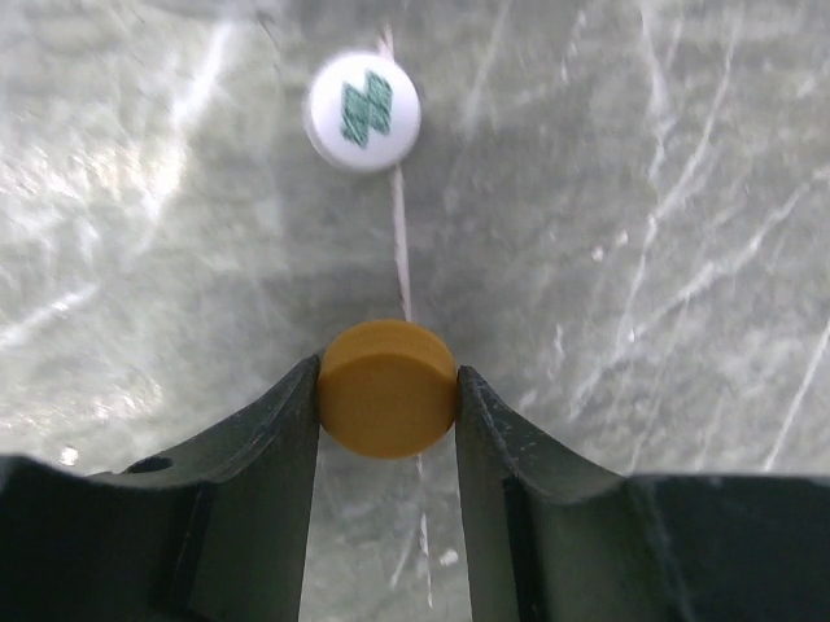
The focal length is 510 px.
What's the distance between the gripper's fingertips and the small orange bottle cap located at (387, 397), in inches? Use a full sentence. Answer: Measured at the fingertips, my distance to the small orange bottle cap located at (387, 397) is 0.7 in.
